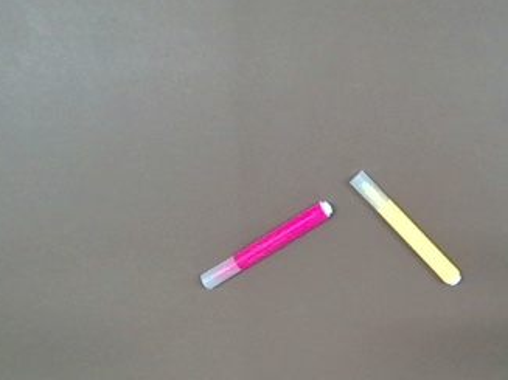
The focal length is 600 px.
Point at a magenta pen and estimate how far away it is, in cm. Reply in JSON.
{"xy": [314, 216], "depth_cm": 53.3}
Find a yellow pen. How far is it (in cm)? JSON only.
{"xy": [362, 182], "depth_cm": 52.4}
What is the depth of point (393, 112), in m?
0.517
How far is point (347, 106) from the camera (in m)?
0.517
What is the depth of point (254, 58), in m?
0.510
